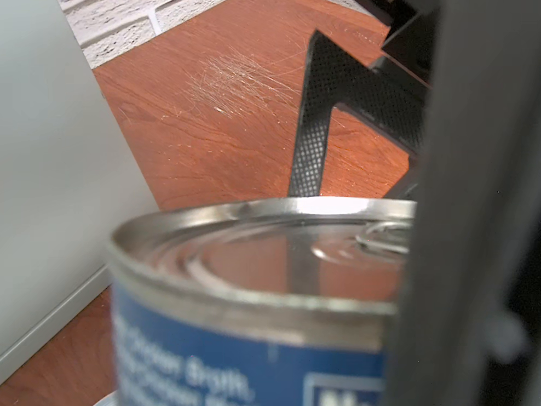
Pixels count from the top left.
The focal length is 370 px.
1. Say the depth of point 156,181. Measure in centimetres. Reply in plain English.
From the viewpoint of this photo, point 156,181 is 44.5 cm away.
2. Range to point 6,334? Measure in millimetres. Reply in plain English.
From the viewpoint of this photo, point 6,334 is 317 mm away.
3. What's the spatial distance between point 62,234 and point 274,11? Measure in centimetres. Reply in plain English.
The distance of point 62,234 from point 274,11 is about 52.0 cm.
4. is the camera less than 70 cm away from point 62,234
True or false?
true
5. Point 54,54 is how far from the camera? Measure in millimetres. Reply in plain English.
The distance from the camera to point 54,54 is 253 mm.
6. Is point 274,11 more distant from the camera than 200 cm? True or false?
false
